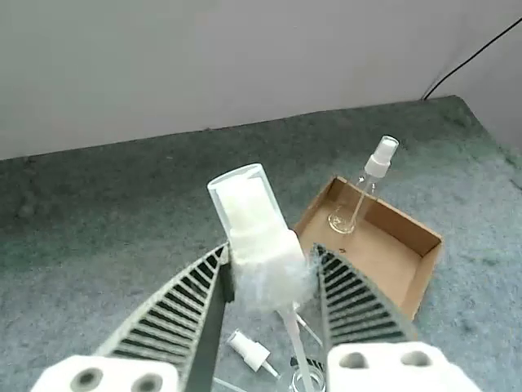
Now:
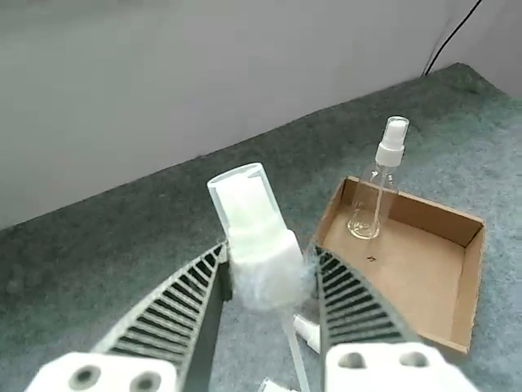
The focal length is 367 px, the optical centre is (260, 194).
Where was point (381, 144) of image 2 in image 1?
[372, 157]
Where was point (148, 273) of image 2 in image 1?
[148, 223]
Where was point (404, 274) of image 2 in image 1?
[366, 268]
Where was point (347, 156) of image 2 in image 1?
[340, 158]
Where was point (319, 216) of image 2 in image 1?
[305, 205]
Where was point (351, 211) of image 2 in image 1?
[334, 206]
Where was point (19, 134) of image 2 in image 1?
[57, 75]
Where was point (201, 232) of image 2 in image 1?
[199, 197]
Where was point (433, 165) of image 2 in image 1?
[411, 182]
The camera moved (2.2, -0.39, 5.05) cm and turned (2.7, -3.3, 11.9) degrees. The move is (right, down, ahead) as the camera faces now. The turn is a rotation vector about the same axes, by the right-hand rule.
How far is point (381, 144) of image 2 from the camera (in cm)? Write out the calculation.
Same point in image 1: (372, 157)
Lens distortion: small
Corrected for the turn = (372, 157) rotated by (-2.7, 3.3, -11.9) degrees = (386, 149)
Disparity in x = 386 − 381 = 5 px, too small to triangulate
Depth by eye ≈ 33.7 cm
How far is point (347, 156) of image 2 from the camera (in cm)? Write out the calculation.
Same point in image 1: (340, 158)
Lens distortion: small
Corrected for the turn = (340, 158) rotated by (-2.7, 3.3, -11.9) degrees = (354, 157)
Disparity in x = 354 − 347 = 7 px, too small to triangulate
Depth by eye ≈ 49.8 cm
